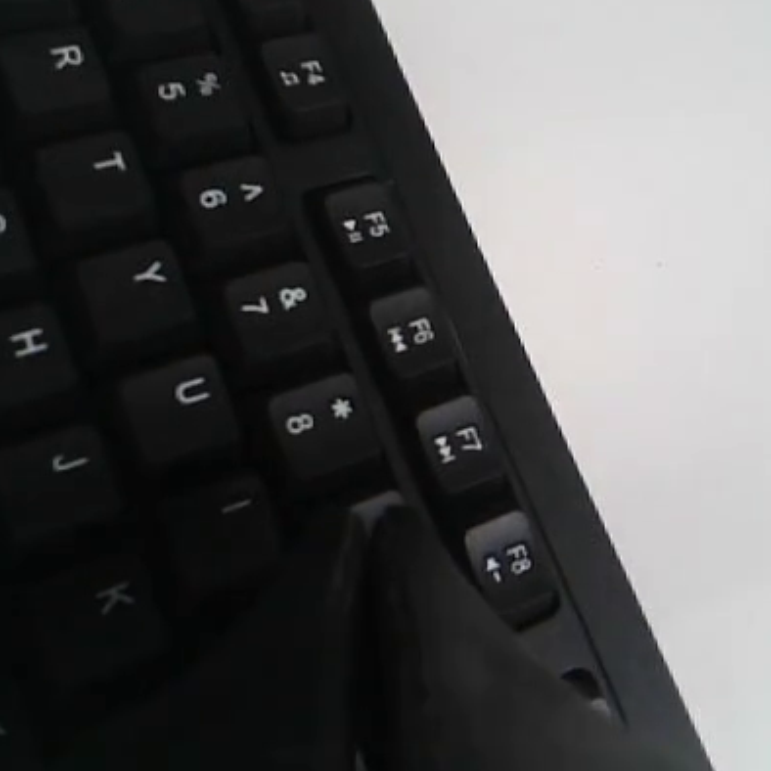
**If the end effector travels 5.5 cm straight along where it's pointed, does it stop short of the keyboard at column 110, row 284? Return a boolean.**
false

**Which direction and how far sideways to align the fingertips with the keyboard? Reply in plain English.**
It comes to 3.7 cm left.

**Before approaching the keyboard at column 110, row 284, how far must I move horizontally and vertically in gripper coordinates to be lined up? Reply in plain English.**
The gripper should go 3.7 cm left and 3.4 cm up.

